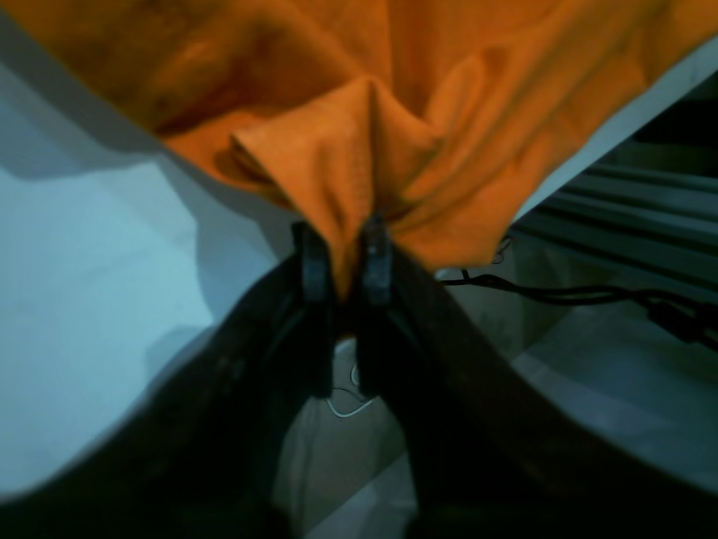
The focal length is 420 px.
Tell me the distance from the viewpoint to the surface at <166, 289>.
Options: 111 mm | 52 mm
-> 111 mm
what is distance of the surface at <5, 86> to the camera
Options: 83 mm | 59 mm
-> 83 mm
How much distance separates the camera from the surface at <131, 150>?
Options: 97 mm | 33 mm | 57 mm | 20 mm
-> 97 mm
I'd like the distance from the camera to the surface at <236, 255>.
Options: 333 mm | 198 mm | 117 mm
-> 117 mm
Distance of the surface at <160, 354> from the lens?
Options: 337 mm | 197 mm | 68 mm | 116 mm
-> 116 mm
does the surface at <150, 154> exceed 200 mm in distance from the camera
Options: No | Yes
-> No
